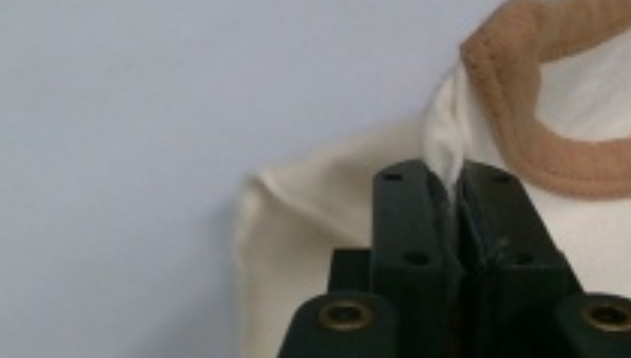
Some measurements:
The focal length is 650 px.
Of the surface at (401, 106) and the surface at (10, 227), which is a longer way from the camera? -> surface at (401, 106)
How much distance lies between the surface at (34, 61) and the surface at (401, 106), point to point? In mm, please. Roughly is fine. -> 114
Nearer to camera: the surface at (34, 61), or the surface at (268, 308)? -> surface at (268, 308)
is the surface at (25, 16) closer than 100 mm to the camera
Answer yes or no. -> no
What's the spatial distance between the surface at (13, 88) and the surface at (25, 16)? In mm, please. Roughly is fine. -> 29
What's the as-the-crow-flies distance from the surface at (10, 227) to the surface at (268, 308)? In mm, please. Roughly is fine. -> 71
